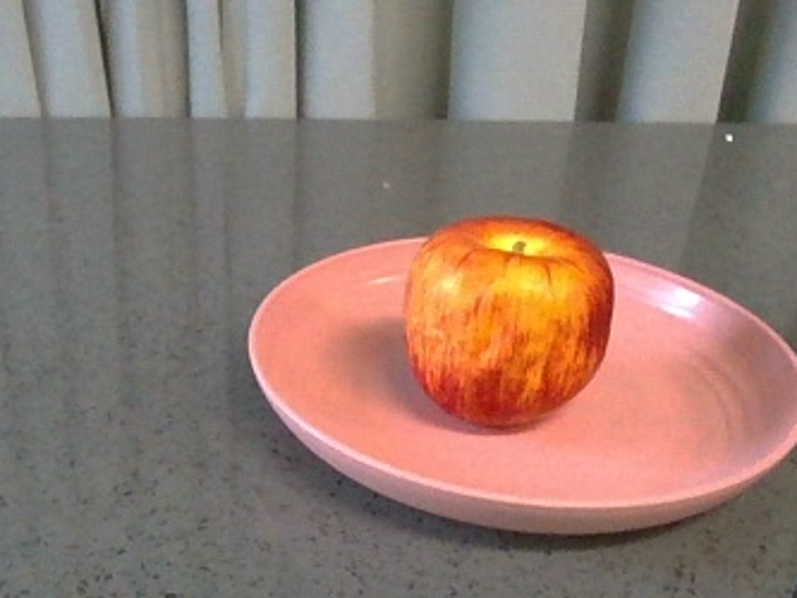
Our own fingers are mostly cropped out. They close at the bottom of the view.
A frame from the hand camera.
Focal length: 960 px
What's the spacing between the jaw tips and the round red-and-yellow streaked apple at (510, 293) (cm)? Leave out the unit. 20.6
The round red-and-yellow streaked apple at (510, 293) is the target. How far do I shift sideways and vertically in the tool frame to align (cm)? right by 5.9, down by 5.5
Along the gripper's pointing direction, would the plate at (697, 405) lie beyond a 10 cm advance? yep
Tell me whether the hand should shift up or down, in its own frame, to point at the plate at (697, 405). down
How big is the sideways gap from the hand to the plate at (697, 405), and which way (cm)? right by 13.8
